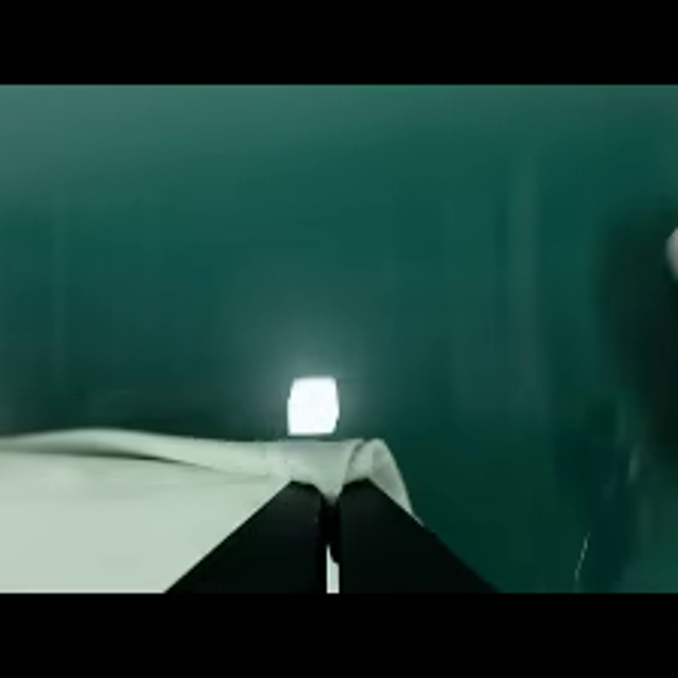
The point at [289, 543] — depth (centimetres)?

About 12.0 cm

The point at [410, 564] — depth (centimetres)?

About 11.0 cm

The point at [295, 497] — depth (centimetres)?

About 14.1 cm

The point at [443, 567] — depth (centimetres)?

About 10.9 cm

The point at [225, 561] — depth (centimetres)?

About 11.3 cm

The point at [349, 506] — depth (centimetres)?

About 13.7 cm

